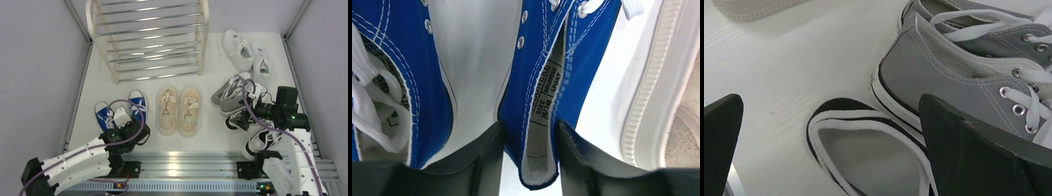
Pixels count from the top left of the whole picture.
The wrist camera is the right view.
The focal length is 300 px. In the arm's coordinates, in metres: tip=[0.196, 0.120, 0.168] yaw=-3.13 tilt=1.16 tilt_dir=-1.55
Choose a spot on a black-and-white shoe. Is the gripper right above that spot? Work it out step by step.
Black-and-white shoe: pixel (875, 168)
Where the gripper would land: (833, 119)
Gap right in the picture ≈ 0.040 m
Gap up in the picture ≈ -0.037 m
Picture right, in the arm's axes = (cos(yaw), sin(yaw)) = (cos(-3.13), sin(-3.13)) = (-1.000, -0.012)
Picture up, in the arm's axes = (-sin(yaw), cos(yaw)) = (0.012, -1.000)
Move = gap right * picture right + gap up * picture up = 0.040 * (-1.000, -0.012) + (-0.037) * (0.012, -1.000) = (-0.040, 0.037) m
Goal = tip + move = (0.196, 0.120) + (-0.040, 0.037) = (0.156, 0.157) m
Length of the move = sqrt((-0.040)^2 + 0.037^2) = 0.054 m
Lined up (within 0.02 m)? 0.054 >= 0.02, so no
